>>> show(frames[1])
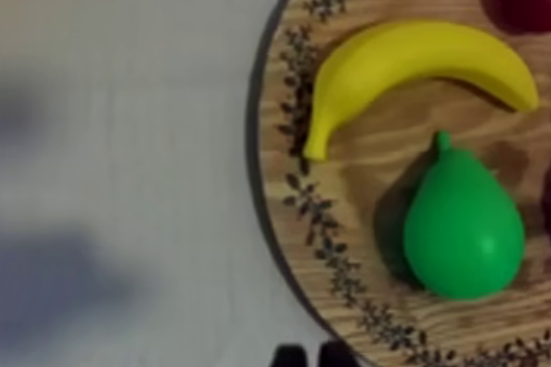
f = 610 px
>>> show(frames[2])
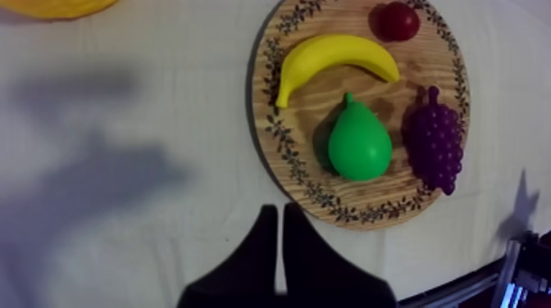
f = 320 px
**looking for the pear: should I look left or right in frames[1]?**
right

